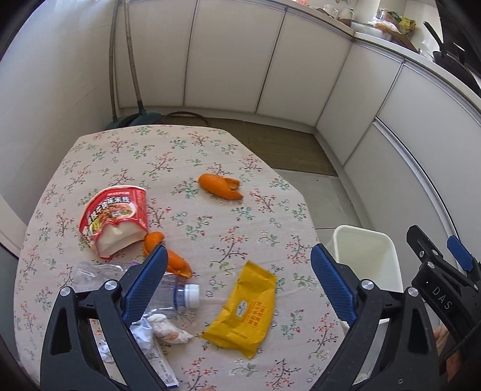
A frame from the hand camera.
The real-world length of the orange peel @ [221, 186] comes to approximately 8 cm.
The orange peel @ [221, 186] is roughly 4 cm across.
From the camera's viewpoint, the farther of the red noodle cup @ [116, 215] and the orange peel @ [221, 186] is the orange peel.
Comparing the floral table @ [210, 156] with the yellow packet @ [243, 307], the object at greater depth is the floral table.
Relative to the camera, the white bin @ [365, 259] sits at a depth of 42 cm.
